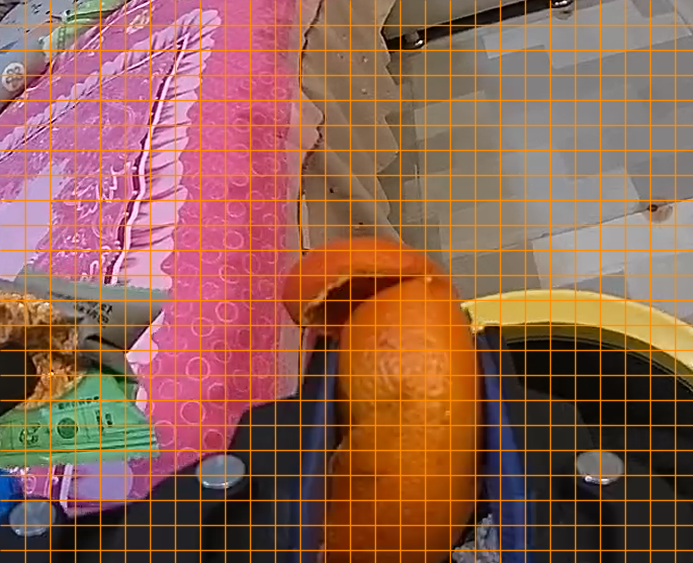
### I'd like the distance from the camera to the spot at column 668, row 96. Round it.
96 cm

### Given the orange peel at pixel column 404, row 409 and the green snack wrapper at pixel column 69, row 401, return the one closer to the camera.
The orange peel

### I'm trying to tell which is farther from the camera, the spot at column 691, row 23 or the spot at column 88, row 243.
The spot at column 691, row 23

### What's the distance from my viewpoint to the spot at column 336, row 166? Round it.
62 cm

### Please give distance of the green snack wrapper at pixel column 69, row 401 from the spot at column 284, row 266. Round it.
27 cm

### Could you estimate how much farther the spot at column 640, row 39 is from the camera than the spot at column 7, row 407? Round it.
90 cm

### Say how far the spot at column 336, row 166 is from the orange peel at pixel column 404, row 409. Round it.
53 cm

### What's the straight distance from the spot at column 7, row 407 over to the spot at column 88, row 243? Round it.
31 cm

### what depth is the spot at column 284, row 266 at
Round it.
45 cm

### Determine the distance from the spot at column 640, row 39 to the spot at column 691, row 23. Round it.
12 cm

